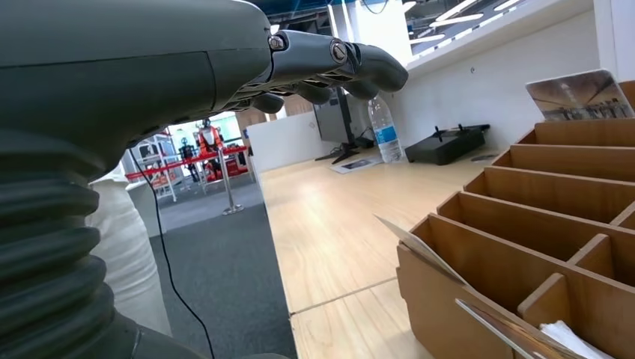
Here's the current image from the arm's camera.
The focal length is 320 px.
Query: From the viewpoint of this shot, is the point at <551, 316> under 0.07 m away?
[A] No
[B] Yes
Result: A
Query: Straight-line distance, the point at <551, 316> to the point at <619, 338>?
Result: 0.018 m.
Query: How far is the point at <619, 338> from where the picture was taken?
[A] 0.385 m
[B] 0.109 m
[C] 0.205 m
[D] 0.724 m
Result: B
